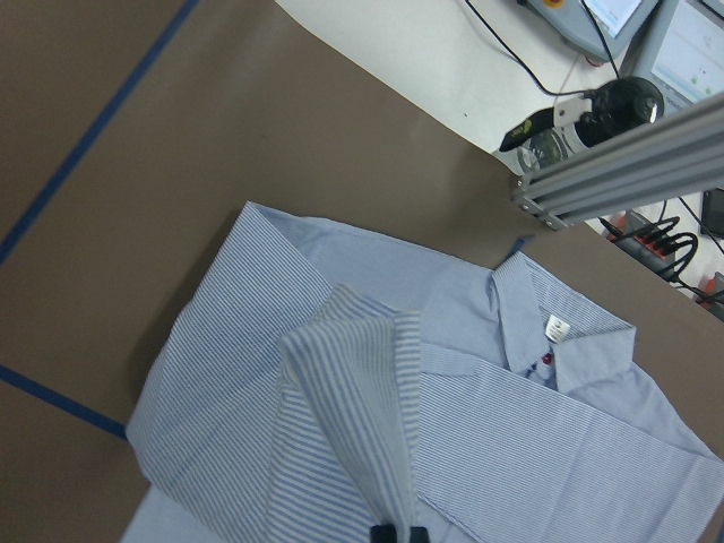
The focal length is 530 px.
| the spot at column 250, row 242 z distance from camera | 47.4 cm. |
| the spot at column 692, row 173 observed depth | 38.0 cm. |
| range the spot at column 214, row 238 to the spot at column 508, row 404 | 32.8 cm. |
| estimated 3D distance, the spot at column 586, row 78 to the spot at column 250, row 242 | 54.1 cm. |
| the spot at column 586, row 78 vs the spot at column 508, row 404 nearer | The spot at column 508, row 404. |
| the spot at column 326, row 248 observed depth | 49.3 cm. |
